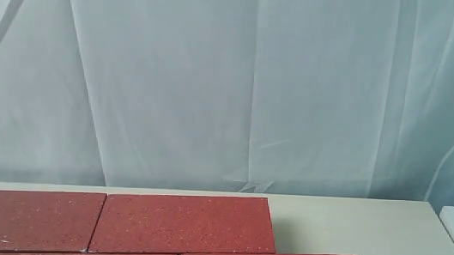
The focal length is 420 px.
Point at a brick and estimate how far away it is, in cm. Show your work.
Pixel: (157, 223)
Endpoints: (99, 223), (271, 225)
Size in the image = √((271 - 99)² + (225 - 223)²) = 172 px
Physical size ≈ 23.5 cm
Distance from the camera = focal length · physical size / size in the image = 420 · 23.5 / 172 = 57.4 cm
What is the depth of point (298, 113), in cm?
67.5
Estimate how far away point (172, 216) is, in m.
0.598
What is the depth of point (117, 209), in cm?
60.0
